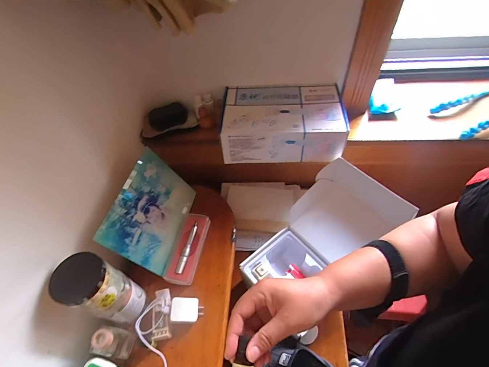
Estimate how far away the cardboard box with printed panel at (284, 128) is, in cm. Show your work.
Opposite edges: (220, 127), (348, 123)
Real size ≈ 34.8 cm
Size in the image = √((348 - 220)² + (127 - 123)²) = 128 px
Focal length ≈ 270 px
Distance from the camera = focal length · real size / size in the image = 270 · 34.8 / 128 = 73.4 cm
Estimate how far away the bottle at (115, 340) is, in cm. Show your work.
Opposite edges: (91, 337), (132, 348)
Real size ≈ 8.2 cm
Size in the image = √((132 - 91)² + (348 - 337)²) = 42 px
Distance from the camera = focal length · real size / size in the image = 270 · 8.2 / 42 = 52.7 cm
